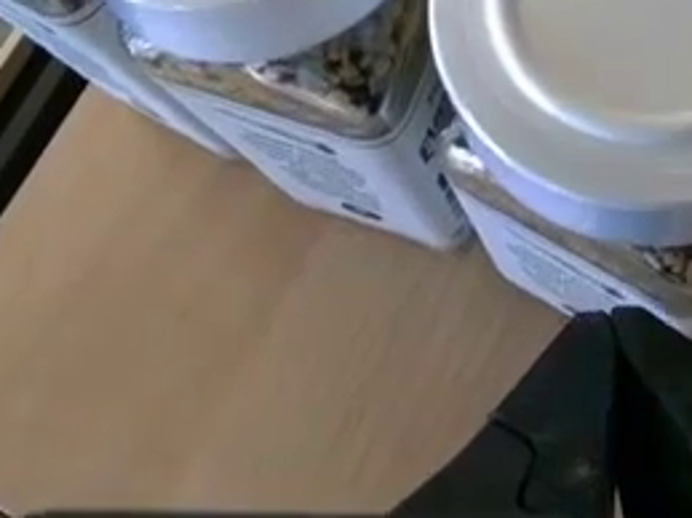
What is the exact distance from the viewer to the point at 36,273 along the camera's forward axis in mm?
211

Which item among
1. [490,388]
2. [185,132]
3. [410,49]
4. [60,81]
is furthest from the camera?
[60,81]

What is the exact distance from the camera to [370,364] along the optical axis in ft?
0.611

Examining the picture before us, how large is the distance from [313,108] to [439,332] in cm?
8.1

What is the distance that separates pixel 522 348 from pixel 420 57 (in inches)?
3.26

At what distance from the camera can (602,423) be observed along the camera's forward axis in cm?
7.1

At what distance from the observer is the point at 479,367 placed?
7.06 inches

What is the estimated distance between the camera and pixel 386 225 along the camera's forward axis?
0.181 meters

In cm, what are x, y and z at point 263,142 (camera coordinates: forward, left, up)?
(14.3, 1.3, 1.9)

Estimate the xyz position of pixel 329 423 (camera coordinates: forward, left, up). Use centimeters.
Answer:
(18.6, 0.2, -3.4)

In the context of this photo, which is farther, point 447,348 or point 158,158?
point 158,158

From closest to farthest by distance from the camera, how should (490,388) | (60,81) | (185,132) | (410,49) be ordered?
(410,49) → (490,388) → (185,132) → (60,81)

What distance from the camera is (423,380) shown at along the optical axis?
0.597 ft

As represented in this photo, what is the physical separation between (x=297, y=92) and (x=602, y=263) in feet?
0.147

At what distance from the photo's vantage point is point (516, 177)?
8.0cm

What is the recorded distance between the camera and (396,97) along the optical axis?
114mm

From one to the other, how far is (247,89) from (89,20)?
0.121ft

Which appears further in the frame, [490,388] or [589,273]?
[490,388]

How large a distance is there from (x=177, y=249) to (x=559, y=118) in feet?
0.455

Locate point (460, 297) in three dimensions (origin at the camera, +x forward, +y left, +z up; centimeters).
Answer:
(18.3, -2.5, -0.8)

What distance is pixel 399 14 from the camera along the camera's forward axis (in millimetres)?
104

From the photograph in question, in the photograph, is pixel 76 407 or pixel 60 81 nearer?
pixel 76 407

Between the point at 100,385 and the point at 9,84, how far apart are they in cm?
10.3
